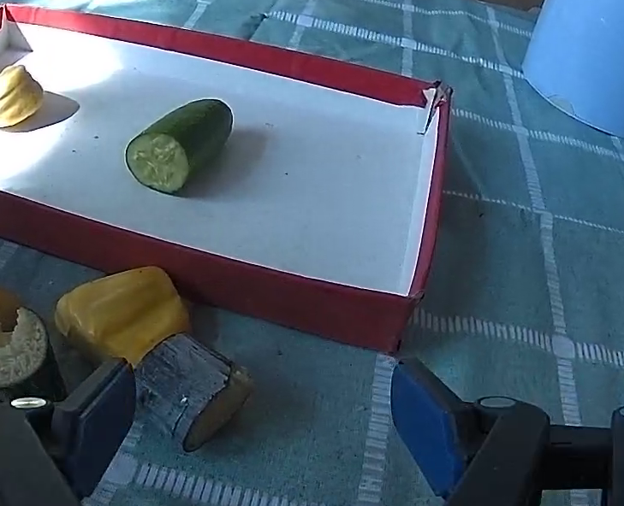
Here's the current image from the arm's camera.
The estimated depth of point (270, 217) from the camera is 32.1 cm.
Between point (595, 137) and point (47, 222), the nearer to the camera turns out to be point (47, 222).
Of the two, point (523, 53) and point (429, 74), the one nearest the camera is point (429, 74).
